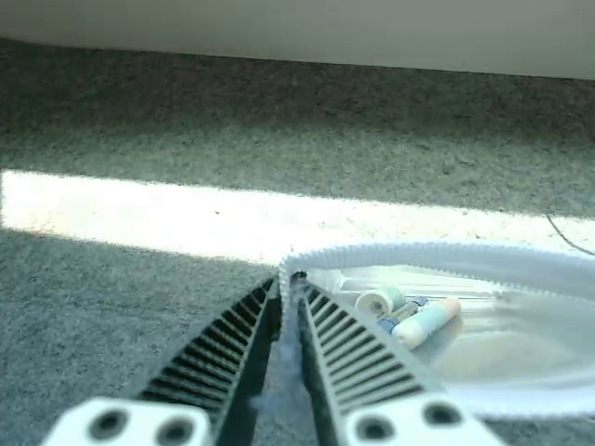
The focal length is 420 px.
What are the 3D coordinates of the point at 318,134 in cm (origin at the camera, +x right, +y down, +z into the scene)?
(1.4, -6.6, 31.0)

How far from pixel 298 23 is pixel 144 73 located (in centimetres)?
12.7

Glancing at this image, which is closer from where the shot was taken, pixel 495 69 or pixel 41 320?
pixel 41 320

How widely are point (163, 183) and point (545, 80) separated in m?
0.306

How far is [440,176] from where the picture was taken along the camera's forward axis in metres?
0.298

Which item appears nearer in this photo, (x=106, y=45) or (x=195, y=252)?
(x=195, y=252)

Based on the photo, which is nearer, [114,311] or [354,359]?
[354,359]

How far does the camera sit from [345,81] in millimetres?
329

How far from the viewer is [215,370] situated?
0.091 metres

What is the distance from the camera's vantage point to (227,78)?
1.077 feet

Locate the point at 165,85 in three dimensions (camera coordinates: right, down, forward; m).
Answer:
(-0.104, -0.105, 0.324)

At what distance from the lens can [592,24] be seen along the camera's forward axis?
0.293m

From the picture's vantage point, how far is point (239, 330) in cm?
10.9

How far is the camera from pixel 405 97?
0.325 metres

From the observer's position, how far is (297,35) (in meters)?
0.338

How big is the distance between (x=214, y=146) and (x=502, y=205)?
0.677 ft

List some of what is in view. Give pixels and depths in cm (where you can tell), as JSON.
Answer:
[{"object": "pouch", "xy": [521, 269]}, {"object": "carpet", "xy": [140, 111], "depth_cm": 31.4}]

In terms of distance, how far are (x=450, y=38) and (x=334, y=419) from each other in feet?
1.063
